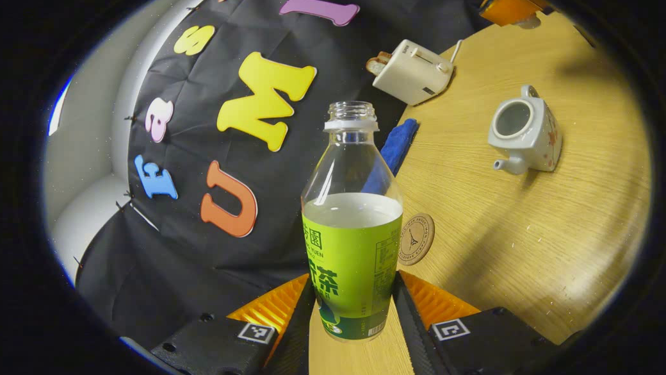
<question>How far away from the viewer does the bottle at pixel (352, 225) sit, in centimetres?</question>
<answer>9.4 centimetres.</answer>
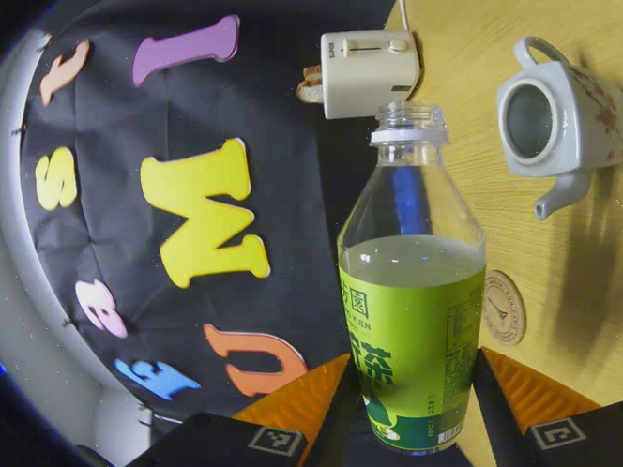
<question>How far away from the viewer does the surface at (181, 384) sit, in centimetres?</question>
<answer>82.9 centimetres.</answer>
